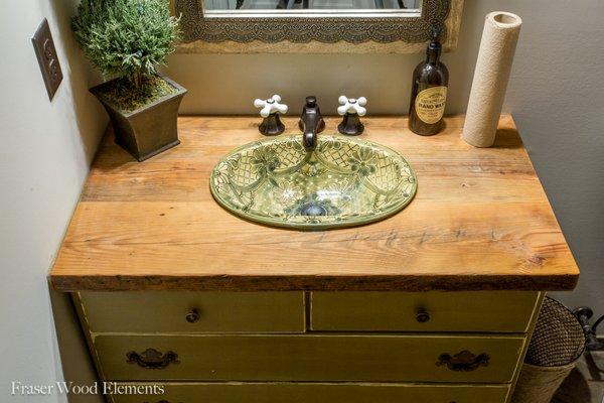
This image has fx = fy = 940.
Input: Compute the real length of the brown glass bottle at <429, 92>. Give it in m.
Output: 0.21 m
Input: Let me know the length of the reclaimed wood countertop at <393, 252>. Give it in m.
Output: 0.87 m
Input: How far is the beige textured paper towel roll at <491, 78> from me, looking through this camera (m)?
Output: 1.81 m
Input: So how far is the brown glass bottle at <429, 92> from the beige textured paper towel roll at <491, 78> (m)?
Output: 0.13 m
Input: What width must the gripper clear to close on the brown glass bottle at <429, 92> (m)?
Output: 0.07 m
Input: Does the metal planter pot at <146, 123> have a width larger than 0.3 m?
Output: no
Input: Quick check: width of the beige textured paper towel roll at <491, 78> (m)?
Output: 0.06 m
